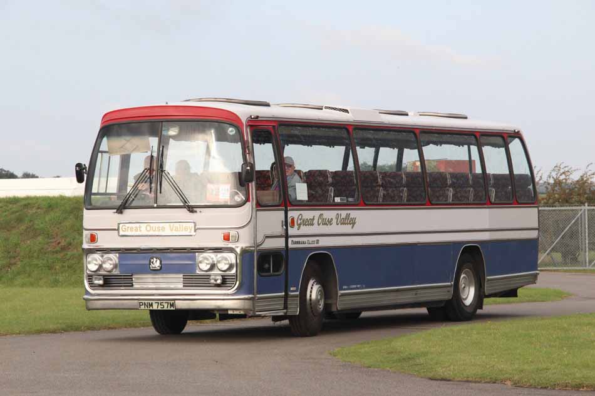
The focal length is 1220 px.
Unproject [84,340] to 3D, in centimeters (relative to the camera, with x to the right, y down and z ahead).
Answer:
(-300, 201, 1723)

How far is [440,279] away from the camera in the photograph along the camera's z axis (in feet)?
66.4

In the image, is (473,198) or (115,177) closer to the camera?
(115,177)

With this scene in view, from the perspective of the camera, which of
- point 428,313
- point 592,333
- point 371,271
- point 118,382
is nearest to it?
point 118,382

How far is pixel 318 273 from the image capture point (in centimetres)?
1766

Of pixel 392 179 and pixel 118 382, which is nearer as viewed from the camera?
pixel 118 382

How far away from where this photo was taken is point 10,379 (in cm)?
1227

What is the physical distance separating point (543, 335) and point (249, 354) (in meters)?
3.62

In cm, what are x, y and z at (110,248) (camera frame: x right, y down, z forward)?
(-256, 69, 1673)

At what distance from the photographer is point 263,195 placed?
16.6m

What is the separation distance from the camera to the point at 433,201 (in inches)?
788

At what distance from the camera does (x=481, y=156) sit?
2152 centimetres

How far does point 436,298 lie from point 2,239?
2615cm

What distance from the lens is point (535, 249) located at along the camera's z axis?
75.2 feet

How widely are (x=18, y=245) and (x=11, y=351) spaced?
88.7 ft

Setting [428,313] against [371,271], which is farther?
[428,313]

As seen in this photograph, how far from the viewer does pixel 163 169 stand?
54.2 ft

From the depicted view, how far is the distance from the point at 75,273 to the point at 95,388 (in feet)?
91.3

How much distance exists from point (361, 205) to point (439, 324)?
2788mm

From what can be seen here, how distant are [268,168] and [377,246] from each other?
2.84m

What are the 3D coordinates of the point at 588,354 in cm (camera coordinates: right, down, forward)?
(309, 166, 1300)

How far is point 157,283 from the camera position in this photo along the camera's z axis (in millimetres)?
16359

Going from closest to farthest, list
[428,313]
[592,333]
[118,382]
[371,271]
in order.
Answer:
[118,382] → [592,333] → [371,271] → [428,313]
